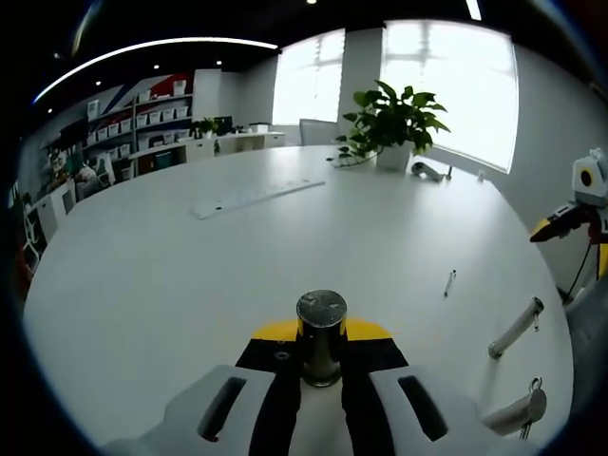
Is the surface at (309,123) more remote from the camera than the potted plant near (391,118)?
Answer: Yes.
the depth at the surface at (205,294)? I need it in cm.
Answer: 15.2 centimeters.
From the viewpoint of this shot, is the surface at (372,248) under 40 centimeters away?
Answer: Yes.
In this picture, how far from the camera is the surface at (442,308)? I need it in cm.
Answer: 15.6 centimeters.
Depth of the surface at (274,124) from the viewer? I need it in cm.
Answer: 371.7 centimeters.
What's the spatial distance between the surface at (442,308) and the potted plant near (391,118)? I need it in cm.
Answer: 69.4 centimeters.
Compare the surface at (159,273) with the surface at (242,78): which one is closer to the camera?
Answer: The surface at (159,273).
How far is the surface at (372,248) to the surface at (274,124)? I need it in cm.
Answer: 426.7 centimeters.
